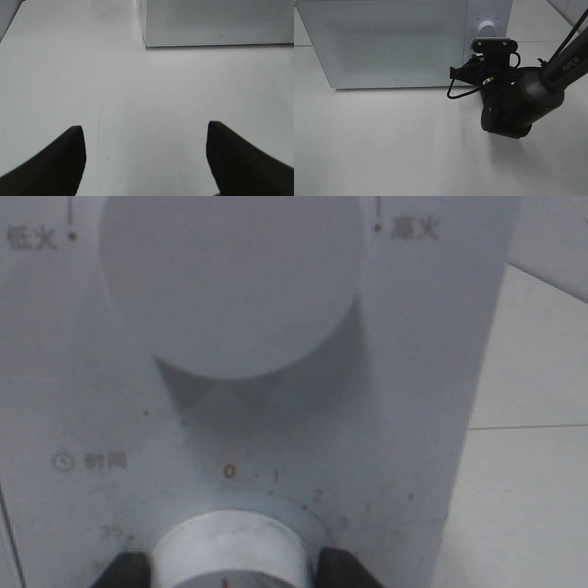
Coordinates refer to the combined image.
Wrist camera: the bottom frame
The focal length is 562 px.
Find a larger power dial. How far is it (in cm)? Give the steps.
Pixel: (234, 275)
Edge pixels: (110, 287), (357, 287)
Apparent size = 357 - 110 = 247 px
True size ~ 3.5 cm
Distance = focal length * true size / apparent size = 562 * 3.5 / 247 = 8.0 cm
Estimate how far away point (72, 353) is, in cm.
10.1
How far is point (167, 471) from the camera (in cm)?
11.4
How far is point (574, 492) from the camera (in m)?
0.35
